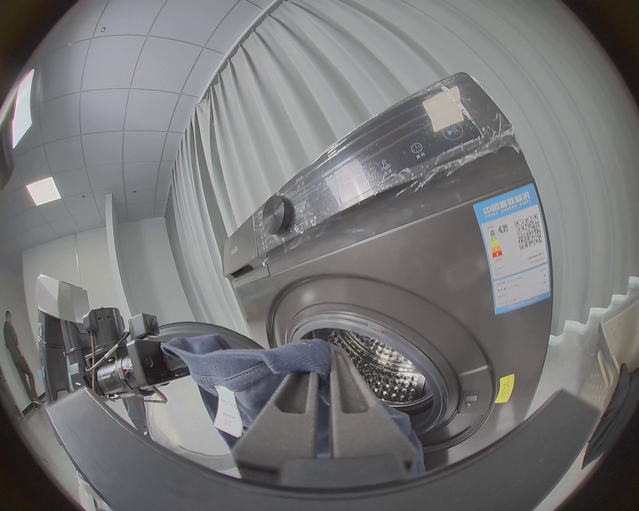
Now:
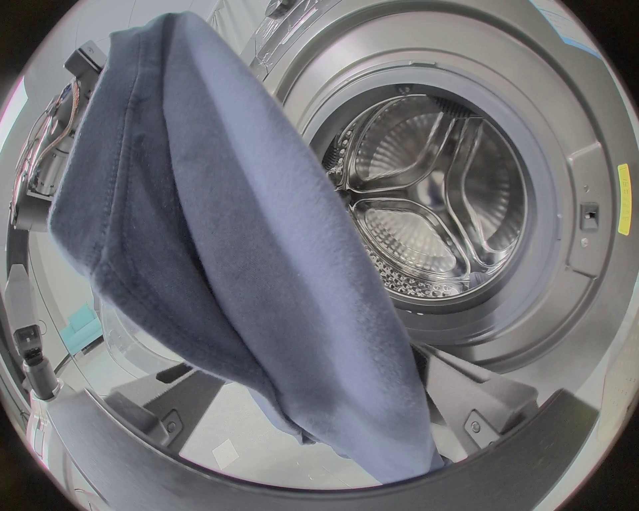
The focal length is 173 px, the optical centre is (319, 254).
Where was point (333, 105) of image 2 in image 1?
[320, 325]
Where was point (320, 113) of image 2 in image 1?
[311, 324]
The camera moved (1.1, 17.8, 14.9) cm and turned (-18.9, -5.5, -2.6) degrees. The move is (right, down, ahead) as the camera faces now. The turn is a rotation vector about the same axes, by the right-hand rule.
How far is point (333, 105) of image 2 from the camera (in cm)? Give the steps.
Match in image 1: (320, 325)
Lens distortion: too large to triangulate
Depth: about 14.7 cm
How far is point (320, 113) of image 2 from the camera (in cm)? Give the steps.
Match in image 1: (311, 324)
Lens distortion: too large to triangulate
Depth: about 16.0 cm
